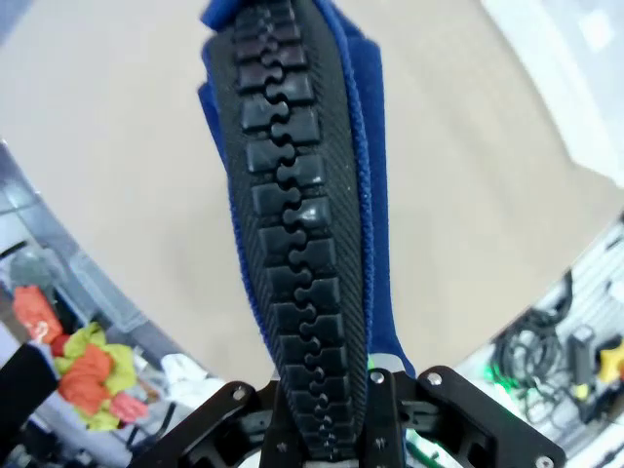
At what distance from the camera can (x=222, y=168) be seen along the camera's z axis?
11.18 inches

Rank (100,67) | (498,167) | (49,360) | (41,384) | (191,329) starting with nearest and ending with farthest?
1. (100,67)
2. (498,167)
3. (191,329)
4. (41,384)
5. (49,360)

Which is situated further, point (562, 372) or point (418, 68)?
point (562, 372)

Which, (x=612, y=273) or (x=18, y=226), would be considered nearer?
(x=612, y=273)

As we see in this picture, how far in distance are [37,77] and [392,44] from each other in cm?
33.3

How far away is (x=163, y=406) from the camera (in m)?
1.35

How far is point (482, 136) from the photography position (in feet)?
0.93

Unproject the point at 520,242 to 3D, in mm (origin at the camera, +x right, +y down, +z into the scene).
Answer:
(209, 3, 319)

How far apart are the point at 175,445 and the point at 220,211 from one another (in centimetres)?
23.3

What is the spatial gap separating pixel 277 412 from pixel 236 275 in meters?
0.23

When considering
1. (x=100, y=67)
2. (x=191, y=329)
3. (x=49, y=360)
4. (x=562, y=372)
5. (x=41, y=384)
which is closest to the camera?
(x=100, y=67)

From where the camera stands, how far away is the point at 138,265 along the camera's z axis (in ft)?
1.01

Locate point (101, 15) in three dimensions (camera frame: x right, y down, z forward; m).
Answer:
(-0.190, -0.201, 0.230)

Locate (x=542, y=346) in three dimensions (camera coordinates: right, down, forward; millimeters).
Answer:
(399, 187, 510)

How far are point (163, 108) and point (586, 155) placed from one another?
15.15 inches

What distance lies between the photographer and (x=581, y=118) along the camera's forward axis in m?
0.23

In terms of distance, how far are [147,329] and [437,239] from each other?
1.32 metres

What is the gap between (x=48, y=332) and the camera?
111.5 cm

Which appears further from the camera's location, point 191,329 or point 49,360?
point 49,360

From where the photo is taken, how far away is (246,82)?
5.7cm

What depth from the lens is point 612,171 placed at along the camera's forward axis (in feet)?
0.73

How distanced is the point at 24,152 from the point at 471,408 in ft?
1.32

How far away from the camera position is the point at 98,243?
0.30 m
